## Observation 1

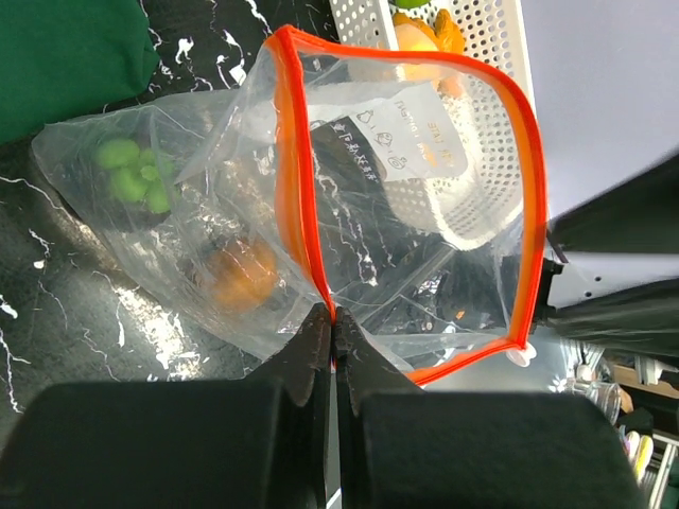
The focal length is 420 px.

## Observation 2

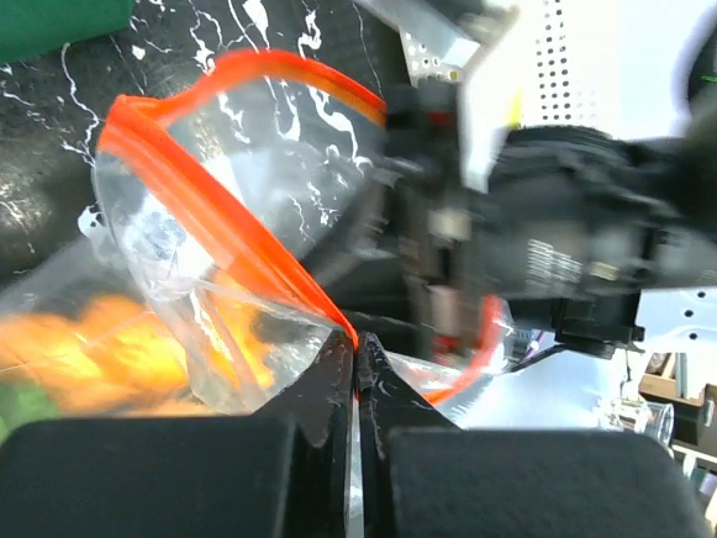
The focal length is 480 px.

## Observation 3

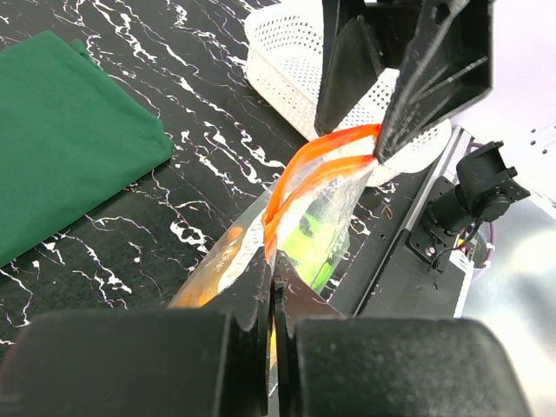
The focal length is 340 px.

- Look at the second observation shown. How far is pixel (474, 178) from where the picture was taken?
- Pixel (474, 178) sits about 150 mm away.
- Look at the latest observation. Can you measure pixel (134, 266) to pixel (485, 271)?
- Estimated: 529 mm.
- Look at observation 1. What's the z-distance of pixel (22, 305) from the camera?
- Roughly 263 mm from the viewpoint.
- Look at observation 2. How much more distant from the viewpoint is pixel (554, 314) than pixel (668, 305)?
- Depth difference is 81 mm.
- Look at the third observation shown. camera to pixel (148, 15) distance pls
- I'd say 566 mm.
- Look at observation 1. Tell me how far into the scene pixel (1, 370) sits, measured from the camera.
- 259 mm.
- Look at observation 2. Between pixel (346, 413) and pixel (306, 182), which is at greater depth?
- The farther one is pixel (306, 182).
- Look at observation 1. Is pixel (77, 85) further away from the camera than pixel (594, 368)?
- no
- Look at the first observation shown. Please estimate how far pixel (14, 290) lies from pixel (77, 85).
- 136 mm
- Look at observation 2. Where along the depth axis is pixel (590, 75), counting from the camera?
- It's 483 mm away.
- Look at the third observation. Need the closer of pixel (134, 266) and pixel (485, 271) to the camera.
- Pixel (134, 266).
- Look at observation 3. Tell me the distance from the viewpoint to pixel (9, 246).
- I'd estimate 304 mm.
